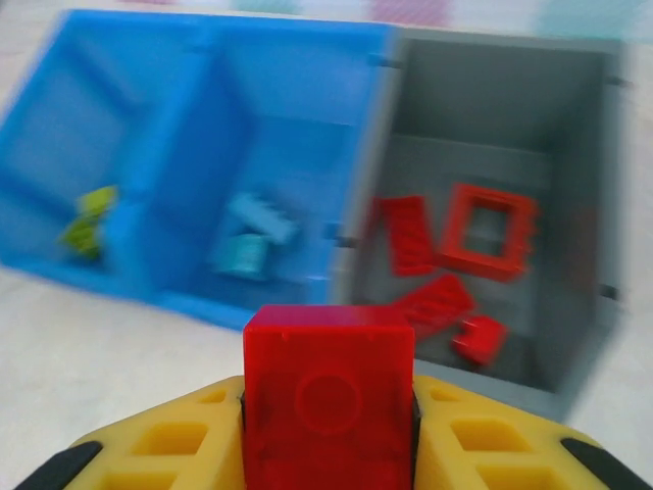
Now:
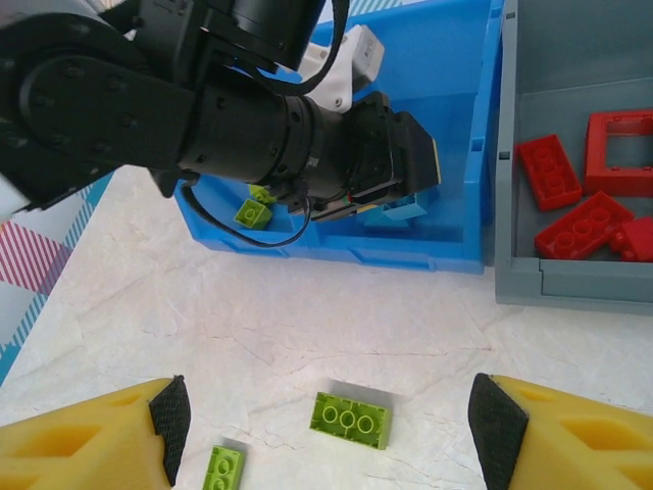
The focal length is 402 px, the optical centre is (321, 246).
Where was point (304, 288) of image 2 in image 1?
[140, 336]
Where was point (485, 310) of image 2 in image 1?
hidden
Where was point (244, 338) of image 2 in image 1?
[60, 392]
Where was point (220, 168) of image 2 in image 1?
moved
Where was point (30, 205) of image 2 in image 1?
moved
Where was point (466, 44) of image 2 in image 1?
[349, 78]
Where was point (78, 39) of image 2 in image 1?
out of view
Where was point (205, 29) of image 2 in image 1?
out of view
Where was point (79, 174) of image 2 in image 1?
moved
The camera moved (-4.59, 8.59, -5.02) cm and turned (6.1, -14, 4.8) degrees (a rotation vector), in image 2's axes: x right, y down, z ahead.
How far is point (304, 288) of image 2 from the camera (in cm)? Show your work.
Match in image 1: (140, 336)
Lens distortion: small
Without the rotation = (140, 336) rotated by (-6.1, 14, -4.8) degrees = (254, 384)
Disparity in y = 384 − 288 = 96 px
Pixels from centre = 384 − 246 = 138 px
Depth = (focal length × move down − pixels from centre × move ahead) ÷ disparity = (402 × 8.59 − 138 × (-5.02)) ÷ 96 = (3453.18 − (-692.76)) ÷ 96 = 4145.94 ÷ 96 = 43.2 cm
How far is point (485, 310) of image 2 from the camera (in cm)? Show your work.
Match in image 1: hidden, so can't triangulate
Depth ≈ 34.3 cm
